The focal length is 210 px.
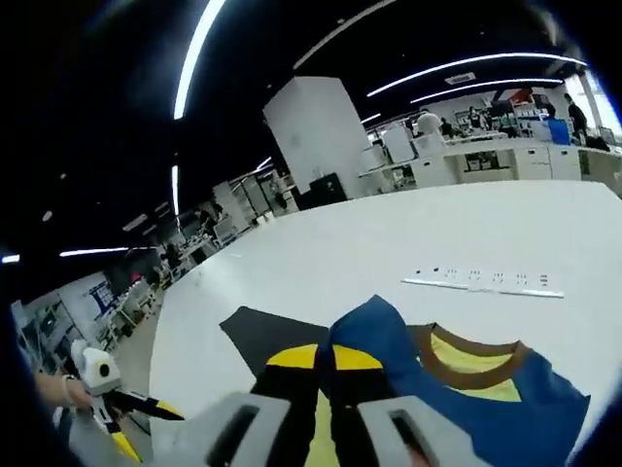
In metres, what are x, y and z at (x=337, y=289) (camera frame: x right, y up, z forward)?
(0.033, -0.082, 0.411)

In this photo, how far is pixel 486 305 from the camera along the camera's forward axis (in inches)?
8.10

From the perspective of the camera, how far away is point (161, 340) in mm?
487

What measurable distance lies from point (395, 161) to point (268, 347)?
2.358 m

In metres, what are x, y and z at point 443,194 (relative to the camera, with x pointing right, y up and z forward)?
(0.466, 0.209, 0.662)

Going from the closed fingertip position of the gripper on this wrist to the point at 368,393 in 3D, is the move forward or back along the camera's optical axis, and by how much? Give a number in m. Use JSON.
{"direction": "back", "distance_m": 0.065}

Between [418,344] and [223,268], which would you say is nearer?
[418,344]

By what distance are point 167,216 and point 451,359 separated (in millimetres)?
6571

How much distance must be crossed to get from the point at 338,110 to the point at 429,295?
3.259 m

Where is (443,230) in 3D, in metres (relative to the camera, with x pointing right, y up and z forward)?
(0.298, 0.046, 0.436)

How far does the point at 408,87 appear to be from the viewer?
12.747 ft

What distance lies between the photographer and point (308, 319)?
35.7 cm

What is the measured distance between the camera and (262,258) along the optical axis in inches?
32.83

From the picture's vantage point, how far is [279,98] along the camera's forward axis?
102.40 inches

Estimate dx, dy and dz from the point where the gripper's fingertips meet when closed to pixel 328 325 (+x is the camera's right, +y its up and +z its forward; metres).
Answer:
(0.000, -0.071, 0.195)

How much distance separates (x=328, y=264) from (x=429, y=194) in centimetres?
52.6

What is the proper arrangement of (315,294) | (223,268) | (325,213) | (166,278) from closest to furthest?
(315,294), (223,268), (325,213), (166,278)

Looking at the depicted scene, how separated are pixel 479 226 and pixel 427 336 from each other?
33.1 centimetres

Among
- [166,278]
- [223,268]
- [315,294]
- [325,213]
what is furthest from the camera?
[166,278]

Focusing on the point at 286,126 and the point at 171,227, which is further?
the point at 171,227

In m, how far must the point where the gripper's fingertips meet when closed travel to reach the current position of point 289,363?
0.049

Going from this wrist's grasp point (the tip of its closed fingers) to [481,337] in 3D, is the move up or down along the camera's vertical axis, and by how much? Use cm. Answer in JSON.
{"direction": "down", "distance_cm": 5.0}

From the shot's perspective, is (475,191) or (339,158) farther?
(339,158)

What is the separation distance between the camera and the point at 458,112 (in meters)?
3.895

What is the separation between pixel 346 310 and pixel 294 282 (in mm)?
206

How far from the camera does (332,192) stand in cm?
259.0

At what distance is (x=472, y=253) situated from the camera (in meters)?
0.312
